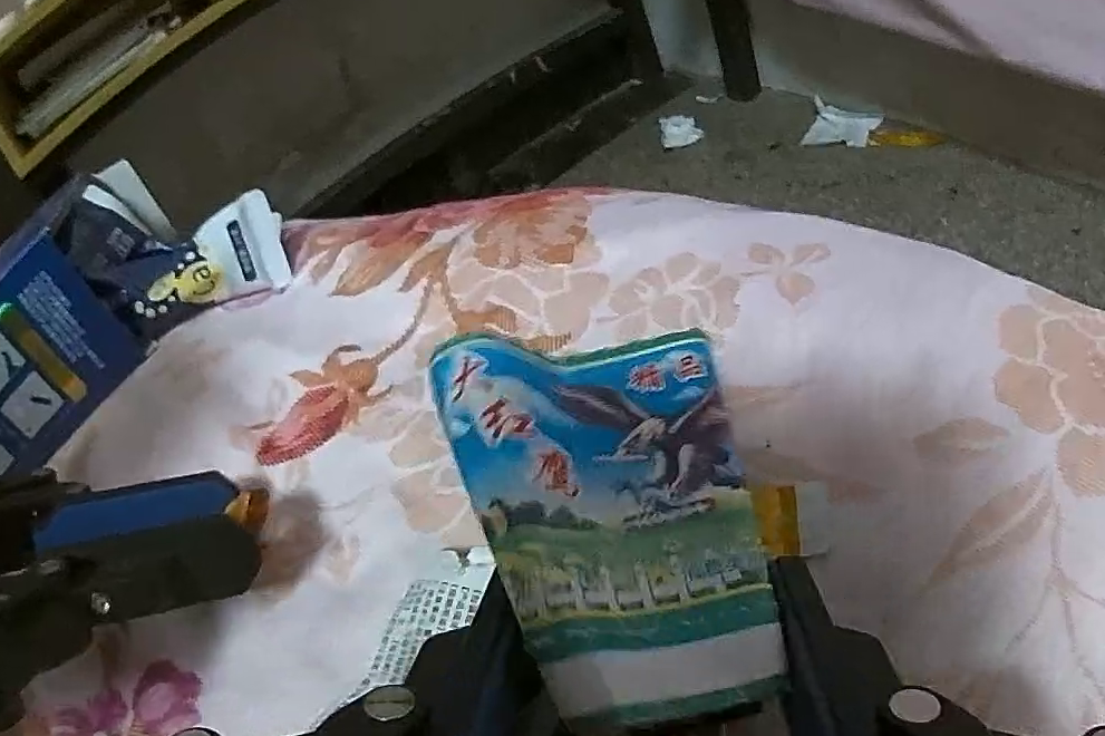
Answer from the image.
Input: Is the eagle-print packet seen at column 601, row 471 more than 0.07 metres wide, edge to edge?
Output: Nope
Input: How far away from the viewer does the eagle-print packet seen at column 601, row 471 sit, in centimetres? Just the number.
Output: 10.3
